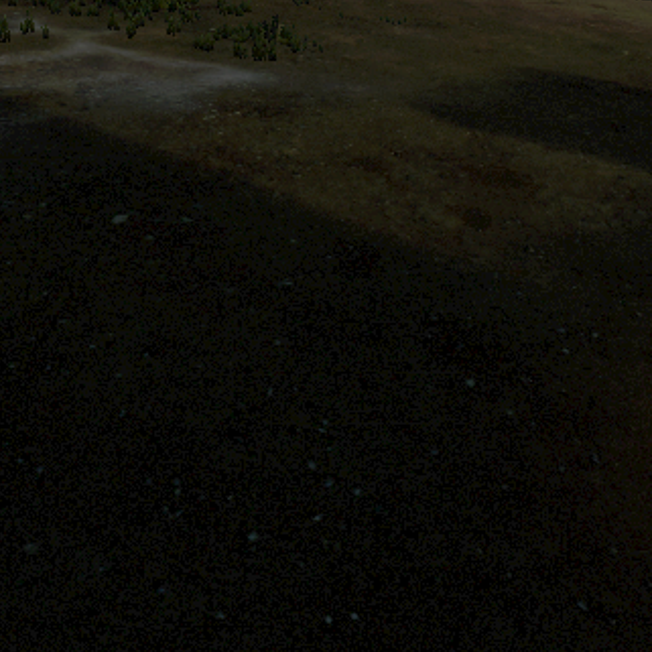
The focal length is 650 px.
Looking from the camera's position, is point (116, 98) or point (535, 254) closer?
point (535, 254)

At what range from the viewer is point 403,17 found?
18.6 metres

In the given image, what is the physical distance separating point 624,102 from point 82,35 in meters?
11.9

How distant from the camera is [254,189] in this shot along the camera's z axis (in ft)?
25.3

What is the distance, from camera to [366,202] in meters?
7.80

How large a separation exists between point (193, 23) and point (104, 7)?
3082 millimetres

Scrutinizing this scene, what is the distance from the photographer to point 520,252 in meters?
7.11

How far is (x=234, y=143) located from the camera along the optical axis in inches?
353

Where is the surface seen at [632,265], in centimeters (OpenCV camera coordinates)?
(324, -69, 710)

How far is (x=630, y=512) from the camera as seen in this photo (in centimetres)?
429

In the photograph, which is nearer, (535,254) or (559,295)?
(559,295)

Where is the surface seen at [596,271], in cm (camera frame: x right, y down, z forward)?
(279, -61, 693)

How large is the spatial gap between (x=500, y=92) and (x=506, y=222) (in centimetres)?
584

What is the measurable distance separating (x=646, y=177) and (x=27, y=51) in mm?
11736

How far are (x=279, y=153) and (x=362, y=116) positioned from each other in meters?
2.19

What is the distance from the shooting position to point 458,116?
425 inches

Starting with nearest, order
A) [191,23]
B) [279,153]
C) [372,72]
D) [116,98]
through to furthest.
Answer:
1. [279,153]
2. [116,98]
3. [372,72]
4. [191,23]

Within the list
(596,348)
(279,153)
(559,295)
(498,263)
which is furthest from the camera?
(279,153)

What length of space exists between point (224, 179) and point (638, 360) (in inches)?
194

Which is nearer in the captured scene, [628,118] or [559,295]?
[559,295]

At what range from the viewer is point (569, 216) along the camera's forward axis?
26.1ft

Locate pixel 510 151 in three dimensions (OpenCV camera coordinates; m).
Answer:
(2.75, -2.62, 9.56)

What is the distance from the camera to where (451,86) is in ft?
40.9
